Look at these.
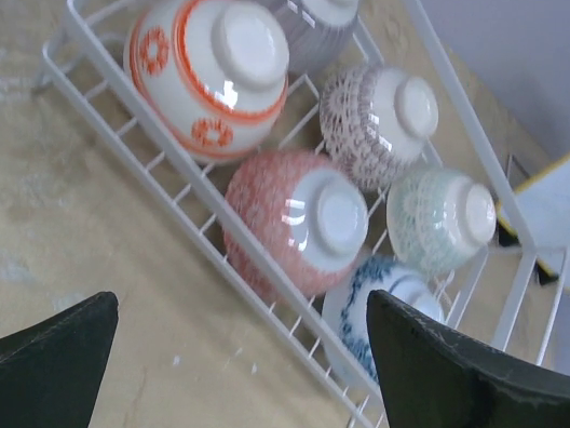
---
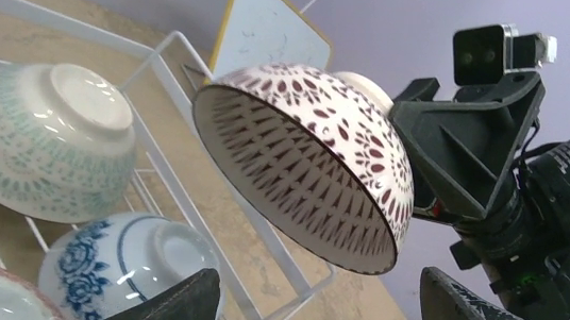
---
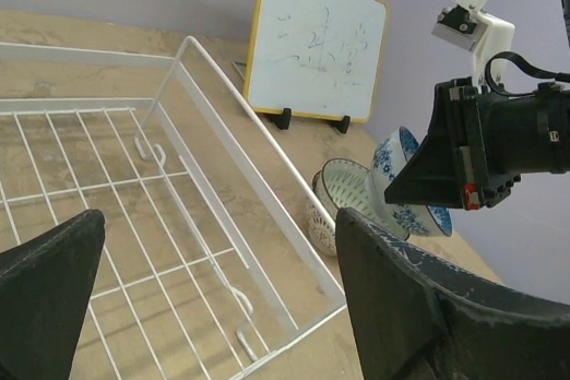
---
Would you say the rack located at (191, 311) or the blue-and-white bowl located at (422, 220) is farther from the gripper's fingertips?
the blue-and-white bowl
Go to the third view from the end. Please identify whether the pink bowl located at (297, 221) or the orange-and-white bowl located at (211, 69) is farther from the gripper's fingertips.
the orange-and-white bowl
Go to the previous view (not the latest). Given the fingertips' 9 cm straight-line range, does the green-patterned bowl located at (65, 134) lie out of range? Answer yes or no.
yes
